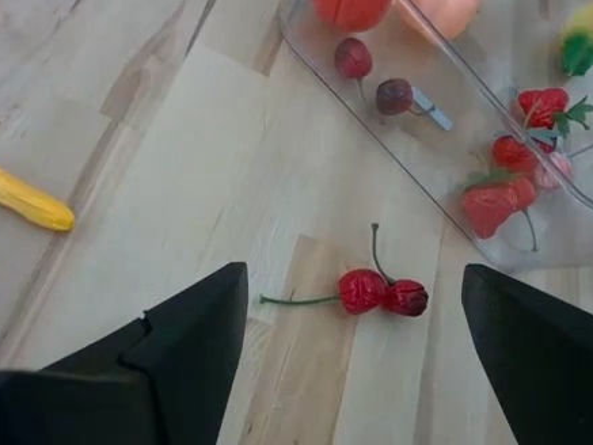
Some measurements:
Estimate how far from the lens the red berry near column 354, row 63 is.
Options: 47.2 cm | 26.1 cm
26.1 cm

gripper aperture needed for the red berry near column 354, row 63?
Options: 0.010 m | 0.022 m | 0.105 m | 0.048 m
0.022 m

